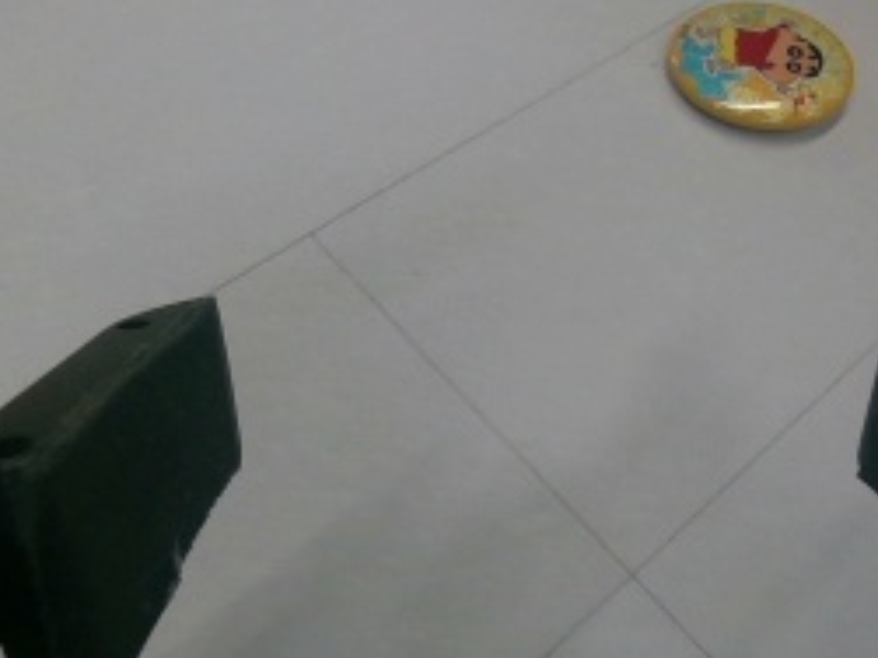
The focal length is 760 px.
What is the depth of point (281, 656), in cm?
11.8
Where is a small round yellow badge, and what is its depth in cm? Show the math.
Pixel: (760, 61)
Opposite edges: (669, 66), (851, 66)
Apparent size = 851 − 669 = 182 px
Actual size ≈ 4.3 cm
Depth = focal length × actual size / apparent size = 760 × 4.3 / 182 = 18.0 cm
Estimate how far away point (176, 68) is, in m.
0.175
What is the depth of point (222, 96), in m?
0.172
